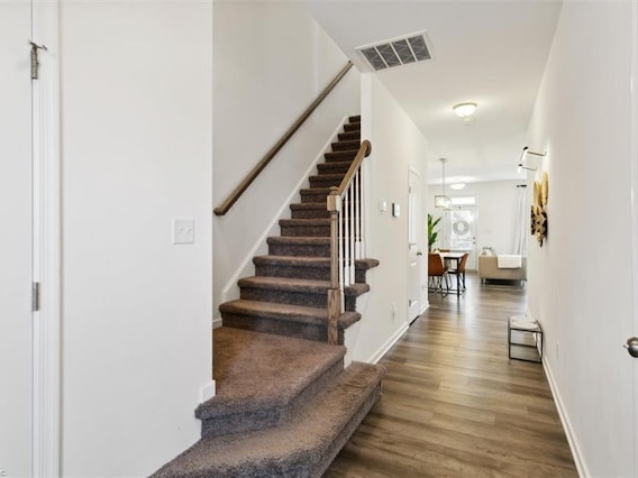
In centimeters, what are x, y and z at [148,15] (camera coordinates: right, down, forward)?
(-75, -99, 150)

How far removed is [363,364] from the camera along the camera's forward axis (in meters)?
2.67

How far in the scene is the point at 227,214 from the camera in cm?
317

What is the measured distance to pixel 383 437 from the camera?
6.92 feet

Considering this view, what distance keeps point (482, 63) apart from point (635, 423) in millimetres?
2978

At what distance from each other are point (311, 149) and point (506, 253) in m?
8.35

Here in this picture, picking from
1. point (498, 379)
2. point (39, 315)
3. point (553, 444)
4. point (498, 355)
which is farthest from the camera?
point (498, 355)

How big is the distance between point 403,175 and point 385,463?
3.21m

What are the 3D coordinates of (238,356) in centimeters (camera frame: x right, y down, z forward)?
(-56, 82, 234)

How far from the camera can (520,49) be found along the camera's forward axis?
2758mm

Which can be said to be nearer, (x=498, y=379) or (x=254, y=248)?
(x=498, y=379)

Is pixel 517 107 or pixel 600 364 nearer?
pixel 600 364

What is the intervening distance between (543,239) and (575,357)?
1.54 metres

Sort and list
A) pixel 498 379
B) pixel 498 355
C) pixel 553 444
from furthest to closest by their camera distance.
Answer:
pixel 498 355 → pixel 498 379 → pixel 553 444

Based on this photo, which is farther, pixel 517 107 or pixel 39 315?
pixel 517 107

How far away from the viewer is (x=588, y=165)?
1.62 m

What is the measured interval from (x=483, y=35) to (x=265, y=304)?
283cm

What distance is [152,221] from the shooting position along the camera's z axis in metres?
1.52

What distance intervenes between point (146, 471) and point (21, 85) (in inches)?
62.8

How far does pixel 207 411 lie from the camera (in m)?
1.74

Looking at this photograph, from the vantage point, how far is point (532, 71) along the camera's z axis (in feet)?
10.2

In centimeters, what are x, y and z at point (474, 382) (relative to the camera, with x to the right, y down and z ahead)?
(134, 124, 286)

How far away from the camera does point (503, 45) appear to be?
271cm
